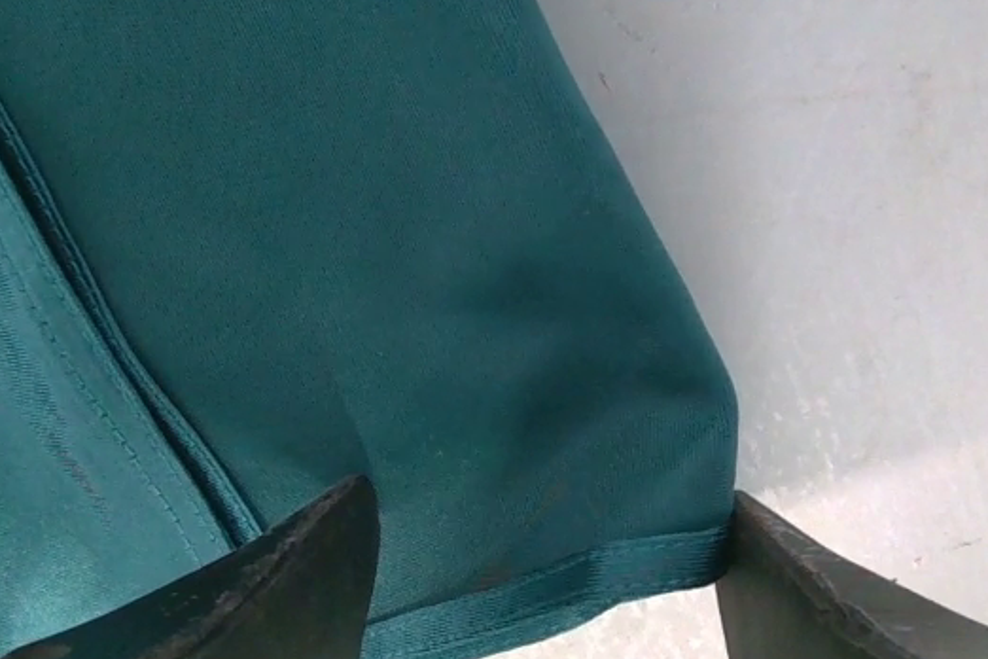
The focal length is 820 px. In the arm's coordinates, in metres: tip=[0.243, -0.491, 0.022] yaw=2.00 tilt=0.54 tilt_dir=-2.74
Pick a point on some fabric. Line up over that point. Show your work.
Fabric: pixel (337, 258)
Going straight down, the gripper lands at: (536, 511)
Offset right in the image ~ -0.033 m
Offset up in the image ~ 0.046 m
Image right, in the arm's axes = (cos(yaw), sin(yaw)) = (cos(2.00), sin(2.00)) = (-0.416, 0.909)
Image up, in the arm's axes = (-sin(yaw), cos(yaw)) = (-0.909, -0.416)
Move = offset right * image right + offset up * image up = -0.033 * (-0.416, 0.909) + 0.046 * (-0.909, -0.416) = (-0.028, -0.049) m
Goal = tip + move = (0.243, -0.491) + (-0.028, -0.049) = (0.215, -0.540) m
Distance to move = sqrt((-0.028)**2 + (-0.049)**2) = 0.056 m
Lined up before the move (within 0.02 m)? 0.056 >= 0.02, so no
